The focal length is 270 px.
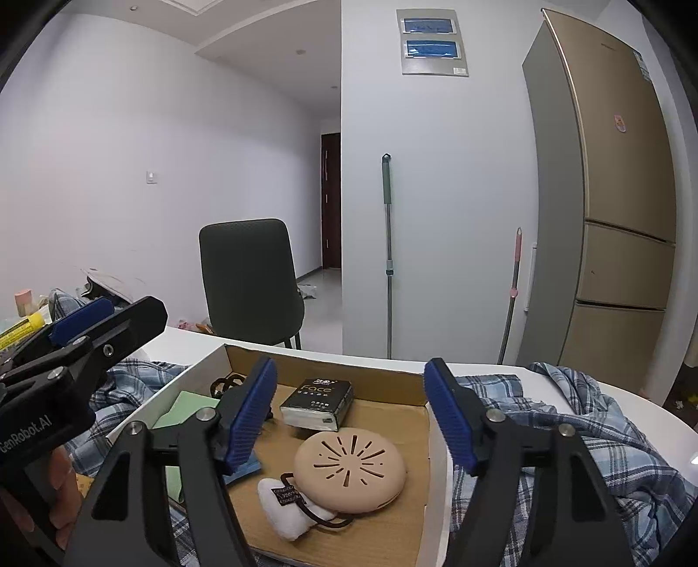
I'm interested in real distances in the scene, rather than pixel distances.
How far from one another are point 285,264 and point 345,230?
1.331 feet

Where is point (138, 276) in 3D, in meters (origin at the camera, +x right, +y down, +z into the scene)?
(-1.386, -0.097, 1.374)

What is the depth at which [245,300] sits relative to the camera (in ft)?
3.29

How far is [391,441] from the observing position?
204mm

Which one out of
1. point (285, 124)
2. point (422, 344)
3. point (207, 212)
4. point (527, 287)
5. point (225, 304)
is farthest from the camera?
point (285, 124)

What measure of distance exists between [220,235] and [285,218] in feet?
7.88

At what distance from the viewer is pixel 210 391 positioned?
254 mm

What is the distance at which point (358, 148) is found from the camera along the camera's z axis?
117.0 centimetres

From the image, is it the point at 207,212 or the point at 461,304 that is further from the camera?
the point at 207,212

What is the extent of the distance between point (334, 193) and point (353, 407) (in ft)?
13.23

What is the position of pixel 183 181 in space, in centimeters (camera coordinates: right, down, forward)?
(-124.1, -83.2, 163.2)

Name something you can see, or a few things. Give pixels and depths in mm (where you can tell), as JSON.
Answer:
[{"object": "green pouch", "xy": [186, 410]}, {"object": "beige round case", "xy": [349, 469], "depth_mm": 158}]

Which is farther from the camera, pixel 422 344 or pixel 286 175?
pixel 286 175

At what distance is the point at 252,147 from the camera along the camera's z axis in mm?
2321

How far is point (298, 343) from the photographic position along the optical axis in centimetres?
162.7

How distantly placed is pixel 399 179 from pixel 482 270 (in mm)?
574

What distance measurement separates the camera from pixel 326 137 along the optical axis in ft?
12.17

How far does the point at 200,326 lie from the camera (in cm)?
172.8
